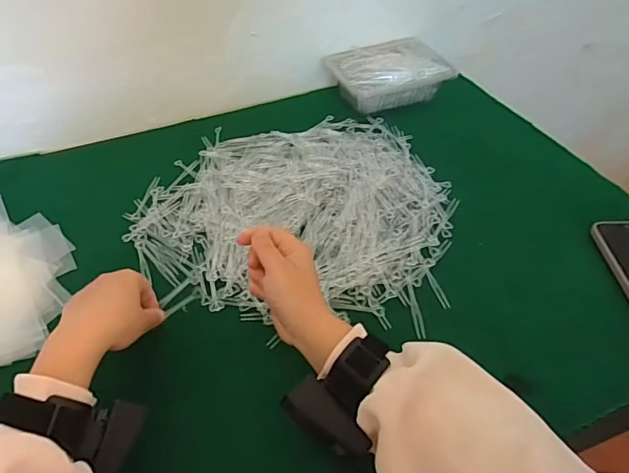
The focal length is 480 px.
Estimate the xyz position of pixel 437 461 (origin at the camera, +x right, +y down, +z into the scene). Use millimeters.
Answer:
(87, 161, 363)

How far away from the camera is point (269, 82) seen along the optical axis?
30.40 inches

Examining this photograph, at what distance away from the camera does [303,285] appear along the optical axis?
1.406ft

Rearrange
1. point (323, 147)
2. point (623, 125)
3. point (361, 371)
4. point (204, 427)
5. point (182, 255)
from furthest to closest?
point (623, 125), point (323, 147), point (182, 255), point (204, 427), point (361, 371)

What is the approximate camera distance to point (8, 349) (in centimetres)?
46.2

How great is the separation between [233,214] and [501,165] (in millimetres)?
372

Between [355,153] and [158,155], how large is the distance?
0.283m

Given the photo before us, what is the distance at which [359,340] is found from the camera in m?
0.412

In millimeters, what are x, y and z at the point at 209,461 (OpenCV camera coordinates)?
(-106, 223, 482)

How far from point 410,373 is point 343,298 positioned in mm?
153

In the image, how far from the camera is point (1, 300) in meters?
0.487

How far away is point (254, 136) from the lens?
71.2 centimetres

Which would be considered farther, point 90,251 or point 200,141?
point 200,141

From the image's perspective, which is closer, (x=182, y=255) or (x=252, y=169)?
(x=182, y=255)

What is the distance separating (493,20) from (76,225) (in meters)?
0.768

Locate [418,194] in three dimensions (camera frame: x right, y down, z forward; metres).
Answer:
(0.130, -0.054, 0.626)

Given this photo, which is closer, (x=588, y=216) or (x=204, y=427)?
(x=204, y=427)

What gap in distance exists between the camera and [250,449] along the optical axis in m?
0.496

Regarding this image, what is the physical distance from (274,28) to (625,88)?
1.048 m

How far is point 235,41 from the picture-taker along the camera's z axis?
0.753 metres

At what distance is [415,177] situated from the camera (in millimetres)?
646

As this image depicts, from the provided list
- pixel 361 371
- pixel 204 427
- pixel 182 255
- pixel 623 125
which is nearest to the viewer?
pixel 361 371

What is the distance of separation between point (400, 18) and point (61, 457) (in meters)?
0.782
